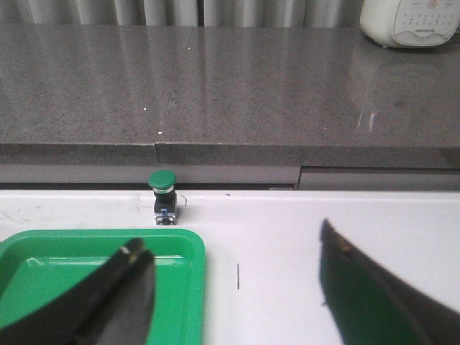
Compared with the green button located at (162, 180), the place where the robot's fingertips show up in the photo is lower.
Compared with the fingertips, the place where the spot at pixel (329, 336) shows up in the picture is lower.
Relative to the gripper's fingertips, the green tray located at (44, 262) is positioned 10in to the left, 8in down and 11in forward.
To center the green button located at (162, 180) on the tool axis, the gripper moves 4in to the left and 5in down.
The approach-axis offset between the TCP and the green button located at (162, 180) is 14in.
